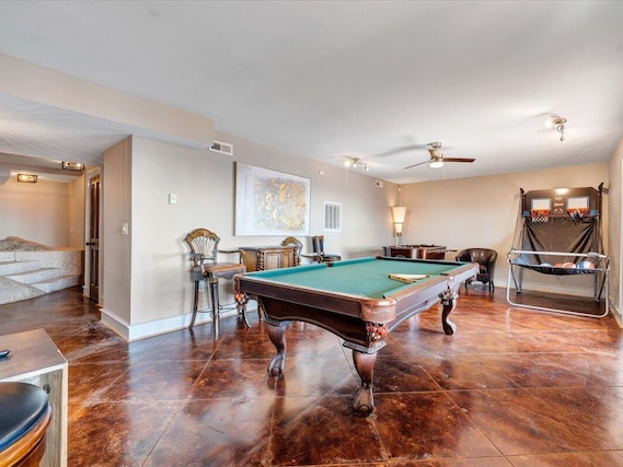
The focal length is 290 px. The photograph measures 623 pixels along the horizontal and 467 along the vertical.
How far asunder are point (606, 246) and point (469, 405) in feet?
17.6

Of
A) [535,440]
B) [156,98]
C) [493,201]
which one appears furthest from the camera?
[493,201]

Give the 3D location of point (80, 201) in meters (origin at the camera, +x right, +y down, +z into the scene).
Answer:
(-5.71, -0.79, 7.42)

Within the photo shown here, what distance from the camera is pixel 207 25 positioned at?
195 centimetres

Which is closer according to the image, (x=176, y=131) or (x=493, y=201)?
(x=176, y=131)

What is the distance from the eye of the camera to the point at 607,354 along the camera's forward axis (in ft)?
9.14

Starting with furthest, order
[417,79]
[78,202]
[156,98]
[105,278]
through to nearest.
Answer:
[78,202]
[105,278]
[156,98]
[417,79]

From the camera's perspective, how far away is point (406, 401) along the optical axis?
2.05 m

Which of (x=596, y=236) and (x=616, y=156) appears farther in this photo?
(x=596, y=236)

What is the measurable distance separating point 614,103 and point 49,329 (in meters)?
6.73

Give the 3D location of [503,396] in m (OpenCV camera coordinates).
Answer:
(1.41, 1.20, 2.11)

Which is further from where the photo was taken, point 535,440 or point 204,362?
point 204,362

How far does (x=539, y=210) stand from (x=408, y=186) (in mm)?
2942

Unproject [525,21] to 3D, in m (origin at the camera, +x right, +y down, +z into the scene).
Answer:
(1.36, -1.35, 1.82)

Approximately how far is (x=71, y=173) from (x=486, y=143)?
27.3 ft

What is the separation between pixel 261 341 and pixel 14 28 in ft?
10.4

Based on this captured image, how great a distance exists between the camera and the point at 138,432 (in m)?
1.78

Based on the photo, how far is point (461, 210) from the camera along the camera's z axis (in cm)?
686

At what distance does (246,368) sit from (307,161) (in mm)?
3713

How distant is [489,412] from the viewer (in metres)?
1.92

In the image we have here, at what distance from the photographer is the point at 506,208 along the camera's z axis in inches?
246

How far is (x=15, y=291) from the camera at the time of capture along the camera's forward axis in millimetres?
5068

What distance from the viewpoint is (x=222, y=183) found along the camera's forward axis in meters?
4.10
